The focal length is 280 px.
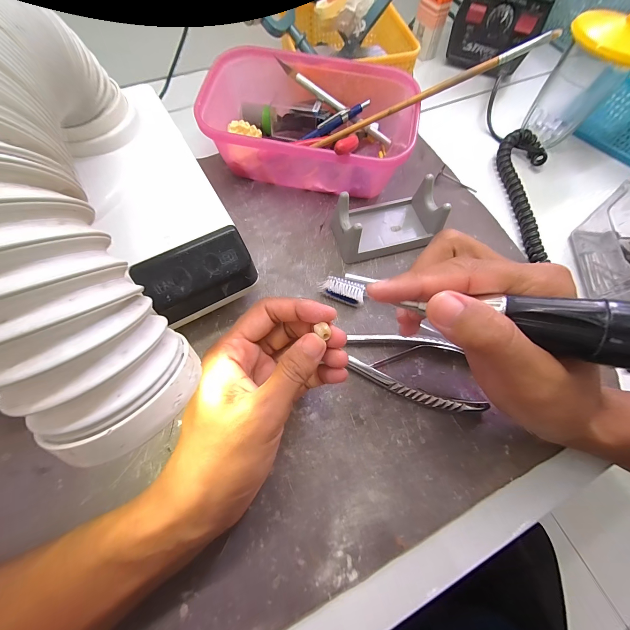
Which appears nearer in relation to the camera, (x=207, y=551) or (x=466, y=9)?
(x=207, y=551)

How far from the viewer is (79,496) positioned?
186 millimetres

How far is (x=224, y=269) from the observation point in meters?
0.19

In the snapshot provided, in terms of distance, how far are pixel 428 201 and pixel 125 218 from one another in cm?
24.9

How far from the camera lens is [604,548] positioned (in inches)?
30.22

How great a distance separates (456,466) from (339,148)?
0.827 ft

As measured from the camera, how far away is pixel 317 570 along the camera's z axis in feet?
0.57

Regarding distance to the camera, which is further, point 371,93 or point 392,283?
point 371,93

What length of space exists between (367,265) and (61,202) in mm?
215

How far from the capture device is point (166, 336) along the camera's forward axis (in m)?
0.13

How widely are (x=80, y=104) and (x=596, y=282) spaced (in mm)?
418

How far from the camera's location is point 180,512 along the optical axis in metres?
0.13

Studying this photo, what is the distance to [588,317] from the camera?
10.4 centimetres

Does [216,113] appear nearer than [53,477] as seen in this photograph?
No

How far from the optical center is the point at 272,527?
182mm

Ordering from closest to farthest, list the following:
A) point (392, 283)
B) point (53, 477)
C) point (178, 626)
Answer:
point (392, 283) → point (178, 626) → point (53, 477)

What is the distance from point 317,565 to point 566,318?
0.646ft

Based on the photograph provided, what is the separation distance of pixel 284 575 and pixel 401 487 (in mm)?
92

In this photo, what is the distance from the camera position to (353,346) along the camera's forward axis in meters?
0.23

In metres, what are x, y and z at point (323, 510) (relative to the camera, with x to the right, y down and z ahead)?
(0.006, 0.132, 0.187)

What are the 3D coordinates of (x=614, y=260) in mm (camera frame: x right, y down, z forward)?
(285, -52, 259)

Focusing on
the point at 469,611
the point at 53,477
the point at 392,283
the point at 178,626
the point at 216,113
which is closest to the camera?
the point at 392,283

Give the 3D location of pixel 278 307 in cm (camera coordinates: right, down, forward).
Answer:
(-2.2, -0.5, 17.1)
